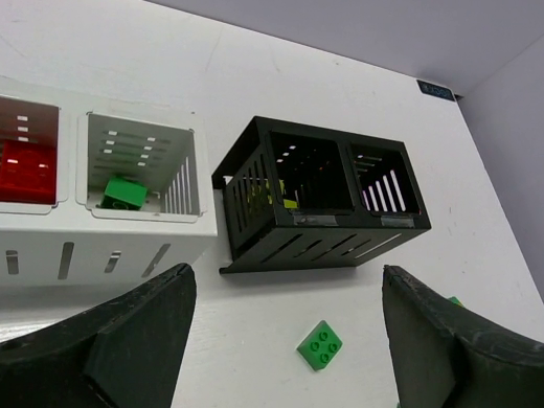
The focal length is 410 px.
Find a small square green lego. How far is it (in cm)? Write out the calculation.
Pixel: (322, 344)
Edges: (306, 360), (334, 333)
Size in the image = sqrt((334 - 306)**2 + (360 - 333)**2) = 39 px
True size ~ 4.2 cm
Depth = focal length * true size / size in the image = 410 * 4.2 / 39 = 44.2 cm
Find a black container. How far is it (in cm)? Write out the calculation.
Pixel: (317, 198)
Edges: (222, 196), (418, 186)
Size in the image = sqrt((418 - 222)**2 + (196 - 186)**2) = 196 px
True size ~ 21.1 cm
Depth = focal length * true size / size in the image = 410 * 21.1 / 196 = 44.1 cm
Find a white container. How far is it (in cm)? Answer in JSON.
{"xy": [71, 242], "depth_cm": 26.0}
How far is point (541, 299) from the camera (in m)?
0.731
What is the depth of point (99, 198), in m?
0.369
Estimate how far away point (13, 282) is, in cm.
30.7
